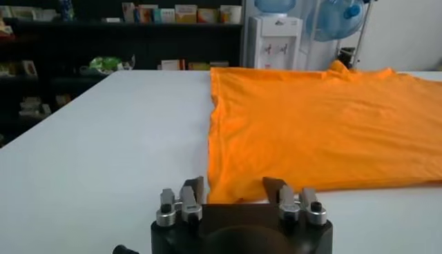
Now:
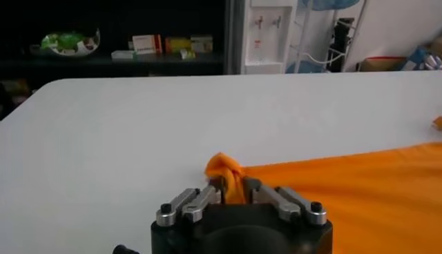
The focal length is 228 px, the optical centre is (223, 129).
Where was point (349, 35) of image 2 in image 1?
[351, 62]
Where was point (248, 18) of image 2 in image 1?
[259, 46]
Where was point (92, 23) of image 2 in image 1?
[129, 49]
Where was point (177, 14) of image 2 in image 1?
[200, 44]
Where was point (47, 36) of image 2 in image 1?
[94, 59]
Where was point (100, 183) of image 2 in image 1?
[156, 109]
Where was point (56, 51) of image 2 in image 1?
[100, 71]
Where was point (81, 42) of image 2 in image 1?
[120, 64]
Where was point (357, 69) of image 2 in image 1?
hidden
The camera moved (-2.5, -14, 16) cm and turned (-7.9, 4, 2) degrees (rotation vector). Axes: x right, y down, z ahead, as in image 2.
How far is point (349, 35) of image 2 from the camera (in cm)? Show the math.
Match in image 1: (351, 62)
Lens distortion: small
Without the rotation = (351, 62) rotated by (7.9, -4, -2) degrees = (334, 25)
Disparity in x = 334 - 349 = -15 px
Pixels from centre = 334 - 223 = 111 px
Depth = (focal length * move right - pixels from centre * move ahead) / disparity = (228 * (-2.5) - 111 * 16) / (-15) = (-570 - 1776) / (-15) = -2346 / (-15) = 156.4 cm
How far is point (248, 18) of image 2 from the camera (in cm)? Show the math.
Match in image 1: (259, 46)
Lens distortion: small
Without the rotation = (259, 46) rotated by (7.9, -4, -2) degrees = (241, 8)
Disparity in y = 8 - 18 = -10 px
Pixels from centre = 8 - 129 = -121 px
Depth = (focal length * move down - pixels from centre * move ahead) / disparity = (228 * (-14) - (-121) * 16) / (-10) = (-3192 - (-1936)) / (-10) = -1256 / (-10) = 125.6 cm
